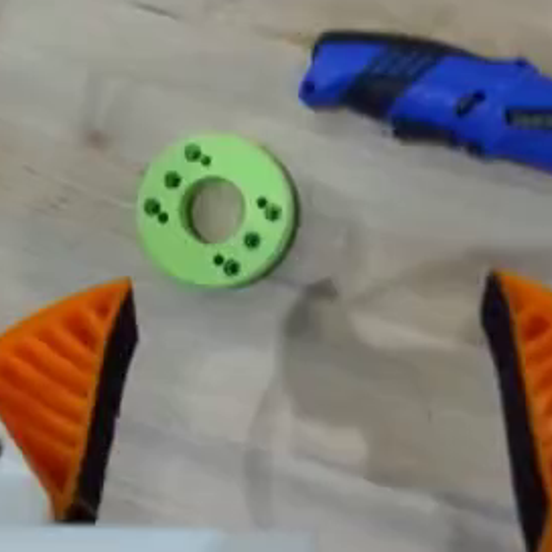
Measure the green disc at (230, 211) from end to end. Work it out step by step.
Real size: about 8.9 cm
Edges: (136, 211), (295, 211)
Apparent size = 295 - 136 = 159 px
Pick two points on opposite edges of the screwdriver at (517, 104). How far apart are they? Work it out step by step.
Real size: about 4.9 cm
Edges: (504, 159), (527, 64)
Apparent size = sqrt((527 - 504)^2 + (159 - 64)^2) = 98 px
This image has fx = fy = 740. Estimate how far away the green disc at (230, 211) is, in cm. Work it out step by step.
Distance = focal length * real size / apparent size = 740 * 8.9 / 159 = 41.4 cm
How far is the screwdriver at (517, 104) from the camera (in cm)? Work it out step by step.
Distance = focal length * real size / apparent size = 740 * 4.9 / 98 = 37.0 cm
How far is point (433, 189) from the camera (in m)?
0.416
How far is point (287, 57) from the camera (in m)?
0.431
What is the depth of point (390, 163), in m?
0.420
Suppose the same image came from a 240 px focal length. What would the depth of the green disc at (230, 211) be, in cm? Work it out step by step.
Distance = focal length * real size / apparent size = 240 * 8.9 / 159 = 13.4 cm
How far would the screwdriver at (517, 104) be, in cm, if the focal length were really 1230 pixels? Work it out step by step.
Distance = focal length * real size / apparent size = 1230 * 4.9 / 98 = 61.5 cm
